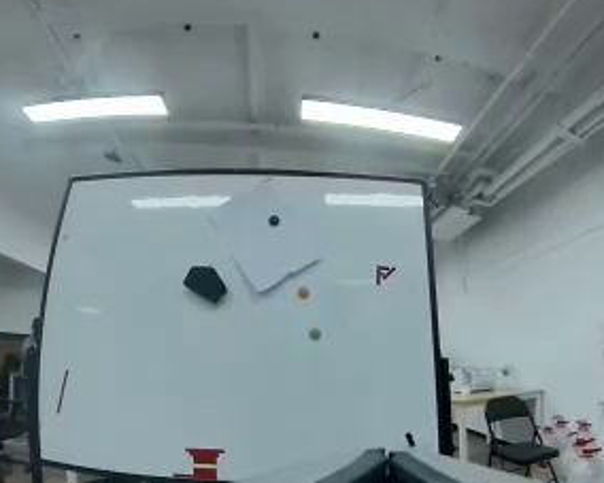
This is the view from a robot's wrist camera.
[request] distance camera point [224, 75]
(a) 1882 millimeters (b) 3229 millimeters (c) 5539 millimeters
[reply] b
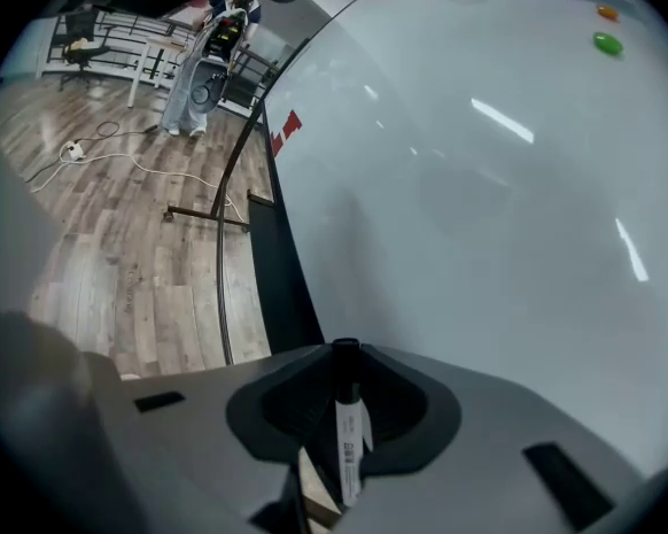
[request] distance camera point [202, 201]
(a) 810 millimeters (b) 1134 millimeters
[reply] b
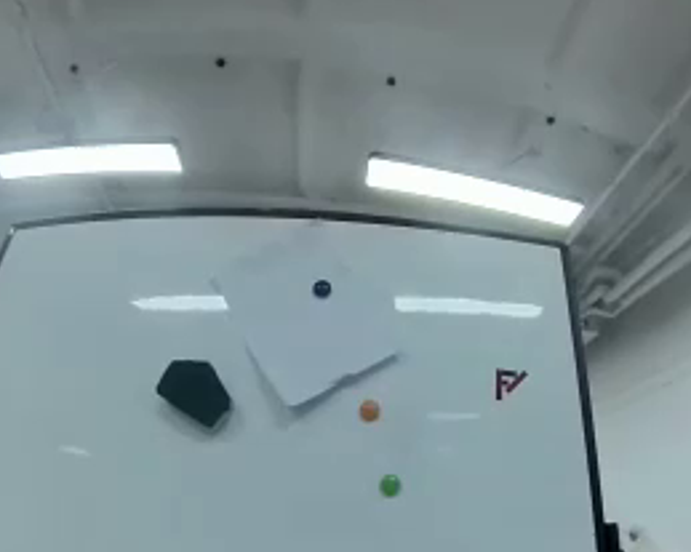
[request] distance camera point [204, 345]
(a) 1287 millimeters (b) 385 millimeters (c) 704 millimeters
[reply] c
